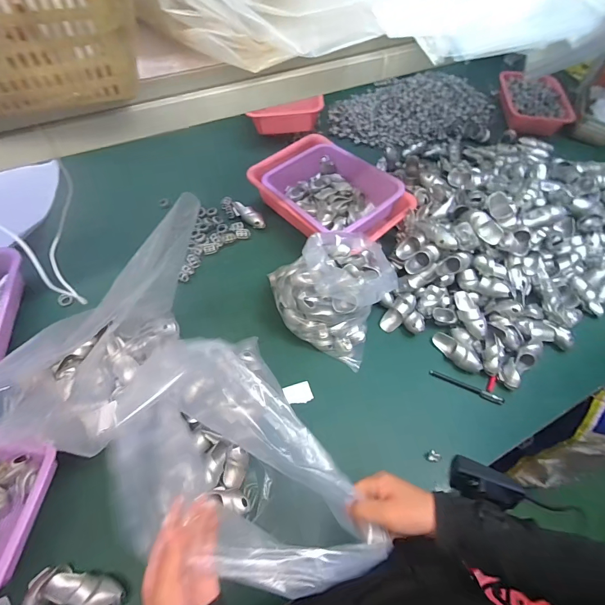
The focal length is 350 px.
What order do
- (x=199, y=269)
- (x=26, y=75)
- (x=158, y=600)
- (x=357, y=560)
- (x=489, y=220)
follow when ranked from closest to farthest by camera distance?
(x=26, y=75), (x=158, y=600), (x=357, y=560), (x=489, y=220), (x=199, y=269)

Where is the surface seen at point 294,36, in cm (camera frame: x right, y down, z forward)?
(-0.8, -27.4, 36.4)

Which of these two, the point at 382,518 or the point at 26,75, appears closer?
the point at 26,75

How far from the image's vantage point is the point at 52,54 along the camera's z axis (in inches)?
10.19

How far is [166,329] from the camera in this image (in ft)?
2.203

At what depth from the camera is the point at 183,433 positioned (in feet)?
1.872

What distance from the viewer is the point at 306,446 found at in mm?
404

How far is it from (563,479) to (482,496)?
103.7 cm

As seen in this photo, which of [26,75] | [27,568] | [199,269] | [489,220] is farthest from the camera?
[199,269]

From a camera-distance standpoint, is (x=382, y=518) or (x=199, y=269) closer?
(x=382, y=518)

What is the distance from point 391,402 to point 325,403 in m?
0.143

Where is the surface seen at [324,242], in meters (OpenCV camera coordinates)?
(0.042, -0.117, 0.684)

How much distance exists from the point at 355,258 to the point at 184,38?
1.448 feet

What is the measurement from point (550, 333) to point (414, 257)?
1.050ft

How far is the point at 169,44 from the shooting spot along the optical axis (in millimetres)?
371

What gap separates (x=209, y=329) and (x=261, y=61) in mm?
523

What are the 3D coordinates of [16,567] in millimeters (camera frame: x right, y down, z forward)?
(-406, 375, 500)

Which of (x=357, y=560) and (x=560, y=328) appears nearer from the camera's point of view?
(x=357, y=560)

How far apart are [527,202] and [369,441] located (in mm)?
598

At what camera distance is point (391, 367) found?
2.424ft

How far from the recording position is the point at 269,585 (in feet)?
1.077

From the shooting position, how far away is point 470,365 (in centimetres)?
67.6

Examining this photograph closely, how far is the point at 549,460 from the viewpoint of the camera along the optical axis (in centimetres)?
100.2
